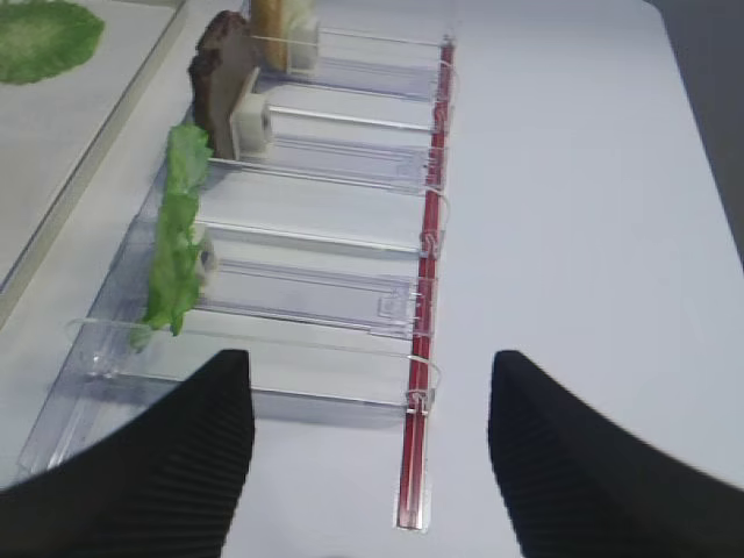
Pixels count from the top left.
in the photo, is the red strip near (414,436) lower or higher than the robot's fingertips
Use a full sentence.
In the photo, the red strip near (414,436) appears lower than the robot's fingertips.
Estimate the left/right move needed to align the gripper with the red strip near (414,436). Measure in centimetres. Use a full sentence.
In the left-right direction, the red strip near (414,436) is displaced from the claw by 2.1 cm right.
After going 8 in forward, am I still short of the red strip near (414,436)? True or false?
False
